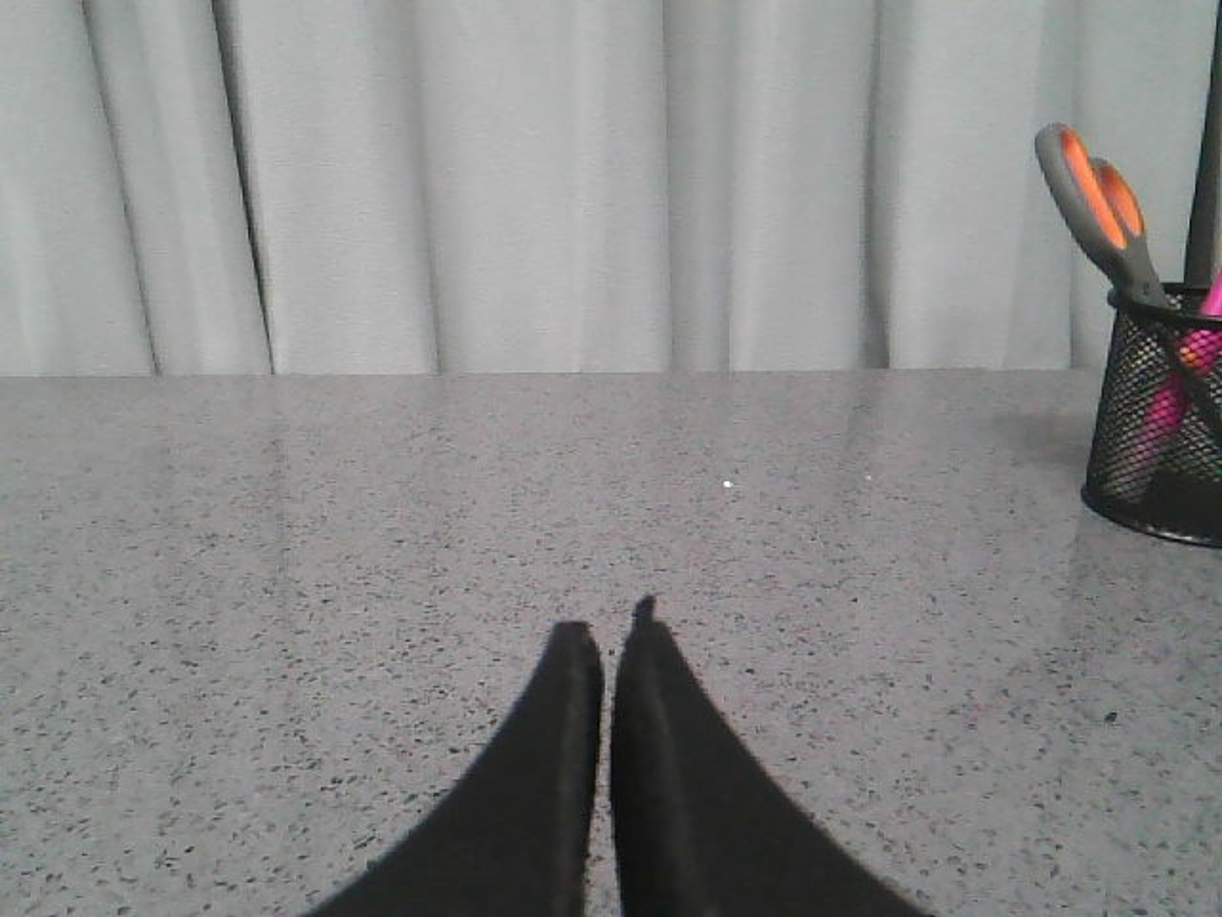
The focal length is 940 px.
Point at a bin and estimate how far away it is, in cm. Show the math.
Pixel: (1158, 411)
Opposite edges: (1151, 304), (1151, 532)
Size in the image = 532 - 304 = 228 px
Physical size: about 9.7 cm
Distance = focal length * physical size / size in the image = 940 * 9.7 / 228 = 40.0 cm
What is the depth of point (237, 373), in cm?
61.3
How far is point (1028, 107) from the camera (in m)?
0.595
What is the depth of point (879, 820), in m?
0.242
